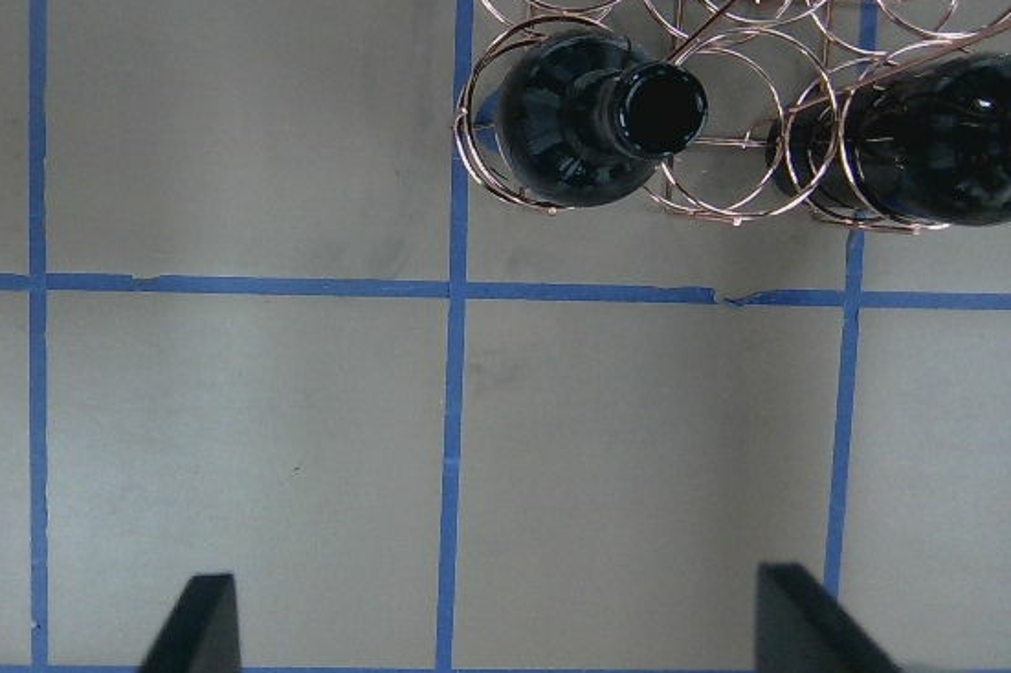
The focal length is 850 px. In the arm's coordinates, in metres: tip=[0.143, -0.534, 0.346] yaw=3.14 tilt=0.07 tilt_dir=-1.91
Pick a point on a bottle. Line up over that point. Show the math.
Bottle: at (589, 112)
Where the gripper would land: (436, 357)
Error right in the image ≈ 0.046 m
Error up in the image ≈ 0.107 m
Image right, in the arm's axes = (cos(yaw), sin(yaw)) = (cos(3.14), sin(3.14)) = (-1.000, 0.002)
Image up, in the arm's axes = (-sin(yaw), cos(yaw)) = (-0.002, -1.000)
Move = error right × image right + error up × image up = 0.046 × (-1.000, 0.002) + 0.107 × (-0.002, -1.000) = (-0.046, -0.107) m
Target = tip + move = (0.143, -0.534) + (-0.046, -0.107) = (0.097, -0.641) m
Length of the move = √((-0.046)² + (-0.107)²) = 0.116 m
Lined up already (within 0.02 m)? 0.116 ≥ 0.02, so no
